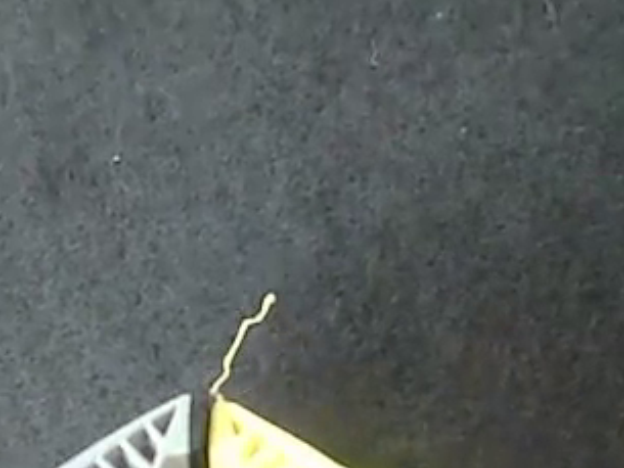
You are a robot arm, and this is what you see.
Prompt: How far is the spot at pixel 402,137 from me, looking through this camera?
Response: 13.8 cm

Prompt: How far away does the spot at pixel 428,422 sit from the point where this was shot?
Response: 13.3 cm

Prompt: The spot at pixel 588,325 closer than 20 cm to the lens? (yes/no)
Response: yes

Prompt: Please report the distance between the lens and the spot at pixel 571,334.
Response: 12.9 cm

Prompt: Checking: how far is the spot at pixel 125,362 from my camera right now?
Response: 14.5 cm

